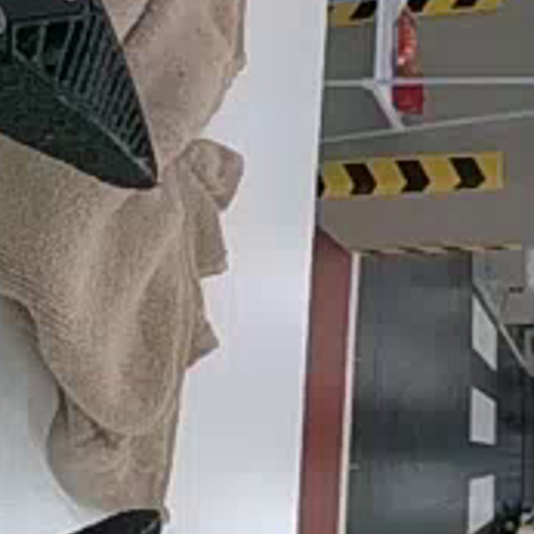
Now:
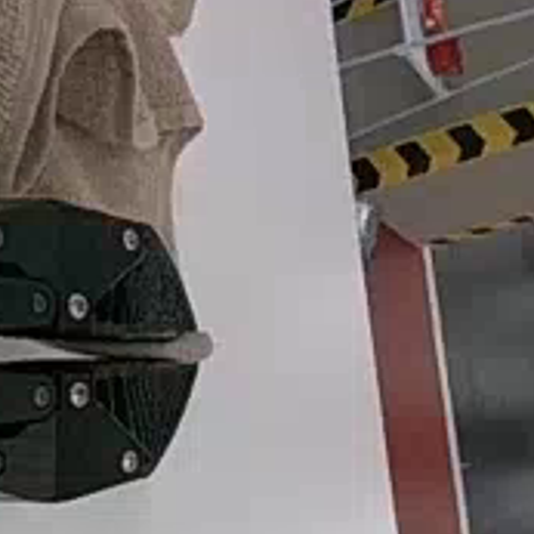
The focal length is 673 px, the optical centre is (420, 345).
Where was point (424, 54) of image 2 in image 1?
[390, 91]
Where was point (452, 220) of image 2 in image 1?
[385, 240]
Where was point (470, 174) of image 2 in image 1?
[411, 205]
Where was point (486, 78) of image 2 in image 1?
[442, 124]
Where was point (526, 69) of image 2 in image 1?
[482, 124]
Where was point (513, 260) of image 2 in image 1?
[439, 275]
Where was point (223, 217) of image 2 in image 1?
[207, 414]
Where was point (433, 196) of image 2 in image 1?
[373, 215]
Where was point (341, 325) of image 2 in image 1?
[278, 473]
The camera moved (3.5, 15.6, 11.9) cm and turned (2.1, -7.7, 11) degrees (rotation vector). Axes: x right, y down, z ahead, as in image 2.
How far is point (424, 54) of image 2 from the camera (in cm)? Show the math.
In image 1: (390, 91)
Lens distortion: small
Corrected for the turn = (390, 91) rotated by (-2.1, 7.7, -11) degrees = (435, 121)
Parallax in y = 121 − 54 = 67 px
Pixels from centre = 121 − 345 = -224 px
Depth = (focal length × move down − pixels from centre × move ahead) ÷ parallax = (673 × 15.6 − (-224) × 11.9) ÷ 67 = (10498.8 − (-2665.6)) ÷ 67 = 13164.4 ÷ 67 = 196.5 cm
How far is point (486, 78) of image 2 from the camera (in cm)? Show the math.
In image 1: (442, 124)
Lens distortion: small
Corrected for the turn = (442, 124) rotated by (-2.1, 7.7, -11) degrees = (492, 140)
Parallax in y = 140 − 78 = 62 px
Pixels from centre = 140 − 345 = -205 px
Depth = (focal length × move down − pixels from centre × move ahead) ÷ parallax = (673 × 15.6 − (-205) × 11.9) ÷ 62 = (10498.8 − (-2439.5)) ÷ 62 = 12938.3 ÷ 62 = 208.7 cm
